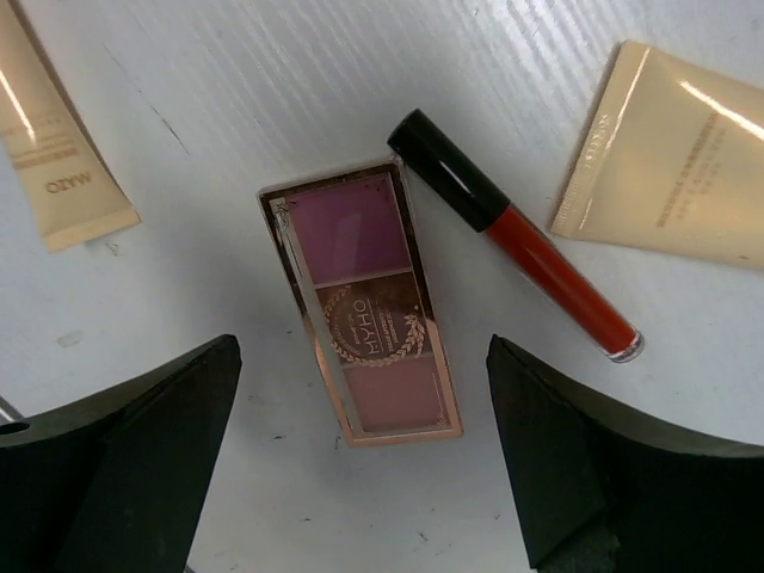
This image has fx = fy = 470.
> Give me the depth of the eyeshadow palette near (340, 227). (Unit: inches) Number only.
6.0
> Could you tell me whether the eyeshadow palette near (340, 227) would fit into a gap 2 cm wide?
no
